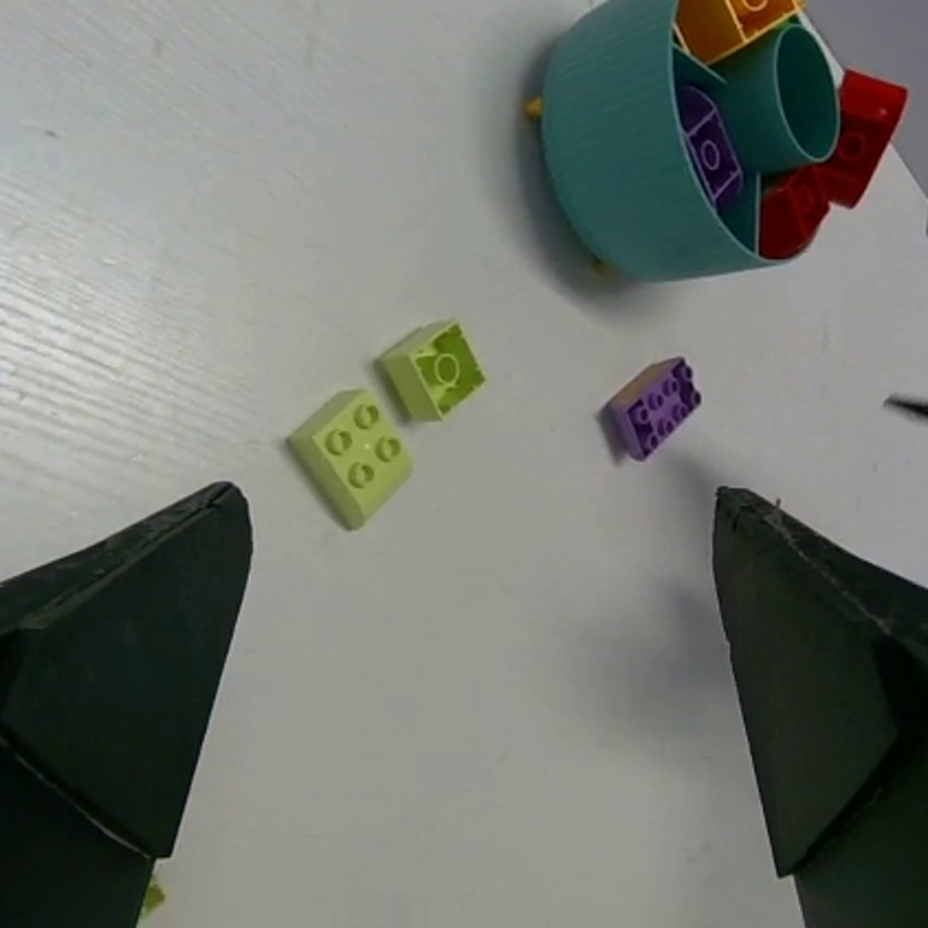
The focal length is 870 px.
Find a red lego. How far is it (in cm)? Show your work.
Position in the image: (869, 102)
Edge pixels: (838, 201), (878, 80)
Size in the image = √((878 − 838)² + (201 − 80)²) = 127 px
Physical size ≈ 5.9 cm
Depth = focal length × physical size / size in the image = 870 × 5.9 / 127 = 40.4 cm
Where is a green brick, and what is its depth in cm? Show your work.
Position in the image: (346, 445)
Edge pixels: (322, 408), (387, 499)
Size in the image = √((387 − 322)² + (499 − 408)²) = 112 px
Physical size ≈ 4.5 cm
Depth = focal length × physical size / size in the image = 870 × 4.5 / 112 = 35.0 cm
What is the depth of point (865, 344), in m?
0.703
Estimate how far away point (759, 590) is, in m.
0.121
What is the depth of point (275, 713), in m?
0.323
